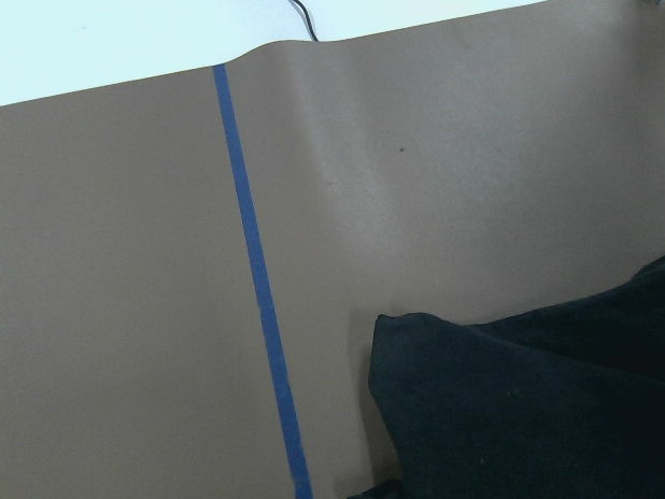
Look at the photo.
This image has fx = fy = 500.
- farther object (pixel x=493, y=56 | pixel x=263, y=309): pixel x=493, y=56
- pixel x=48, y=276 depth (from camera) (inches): 13.4
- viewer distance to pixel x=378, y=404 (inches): 11.9
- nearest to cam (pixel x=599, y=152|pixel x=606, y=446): pixel x=606, y=446
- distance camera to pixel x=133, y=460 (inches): 11.5
